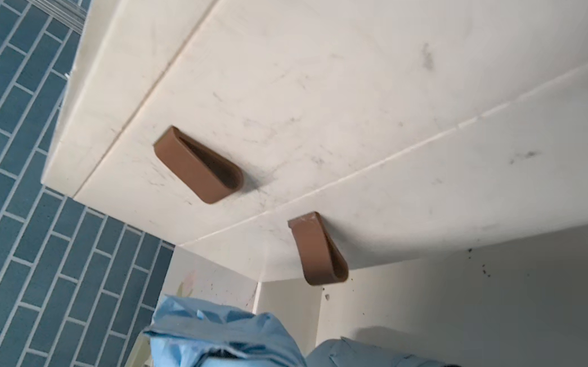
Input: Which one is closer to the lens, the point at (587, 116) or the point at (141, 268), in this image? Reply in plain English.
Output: Comparing the point at (587, 116) and the point at (141, 268), the smaller distance from the camera belongs to the point at (587, 116).
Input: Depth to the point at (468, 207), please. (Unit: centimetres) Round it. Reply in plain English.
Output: The distance between the lens and the point at (468, 207) is 17 centimeters.
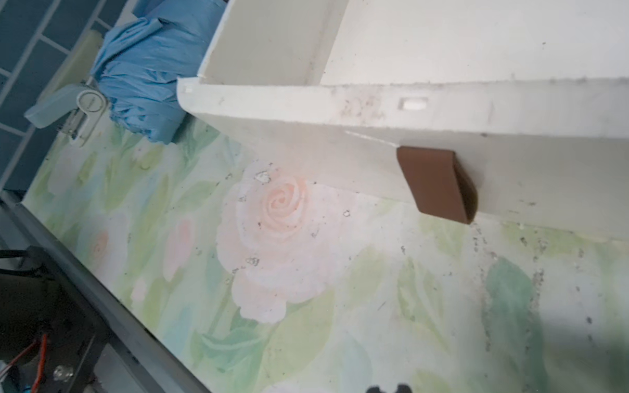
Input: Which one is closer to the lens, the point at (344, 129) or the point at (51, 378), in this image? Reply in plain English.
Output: Comparing the point at (344, 129) and the point at (51, 378), the smaller distance from the camera belongs to the point at (344, 129).
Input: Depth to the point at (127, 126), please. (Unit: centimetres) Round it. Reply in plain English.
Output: The distance between the lens and the point at (127, 126) is 32 centimeters.
